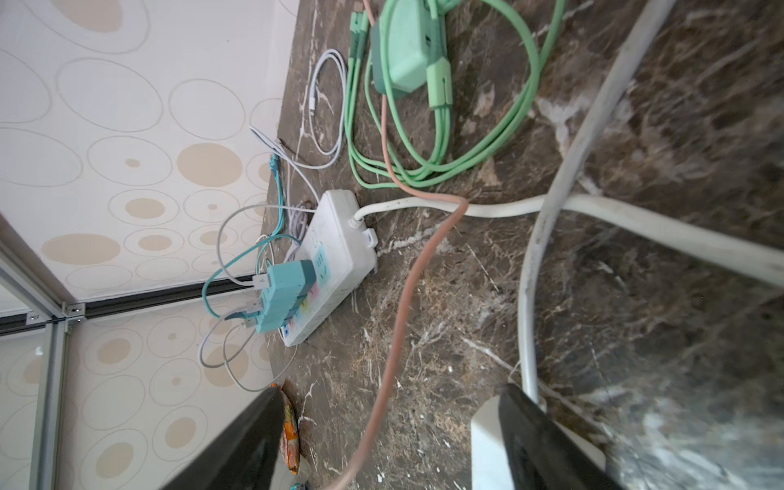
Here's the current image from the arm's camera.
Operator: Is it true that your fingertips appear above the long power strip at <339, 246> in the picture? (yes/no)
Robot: no
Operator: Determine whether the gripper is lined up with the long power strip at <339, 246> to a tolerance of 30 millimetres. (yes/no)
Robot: no
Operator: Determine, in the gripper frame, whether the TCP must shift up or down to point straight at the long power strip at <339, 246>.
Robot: down
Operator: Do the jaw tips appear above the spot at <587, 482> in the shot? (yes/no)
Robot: yes
